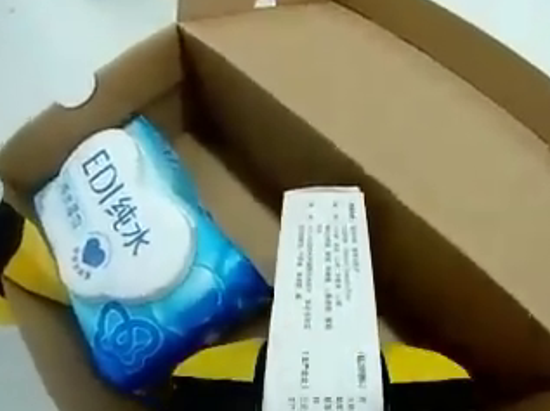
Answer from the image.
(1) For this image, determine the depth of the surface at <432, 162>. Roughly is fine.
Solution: 15 cm.
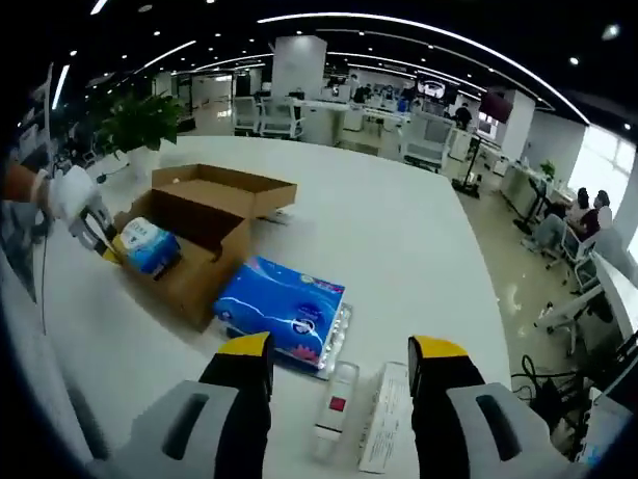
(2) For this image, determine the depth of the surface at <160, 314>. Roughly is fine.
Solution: 26 cm.
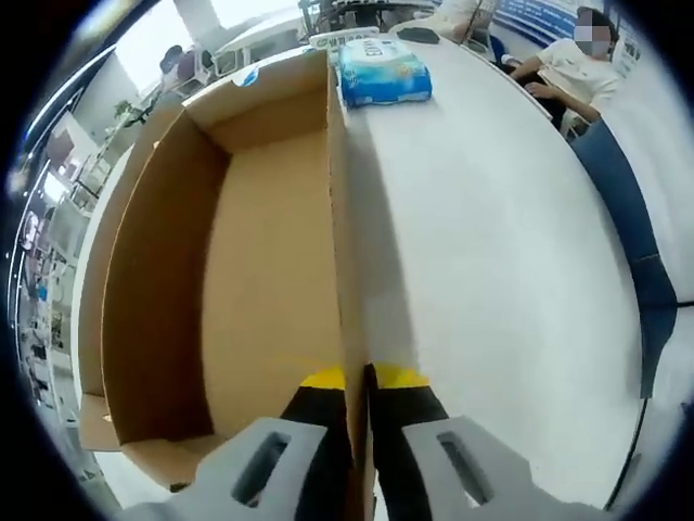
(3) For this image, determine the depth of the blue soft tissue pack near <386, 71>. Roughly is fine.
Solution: 17 cm.
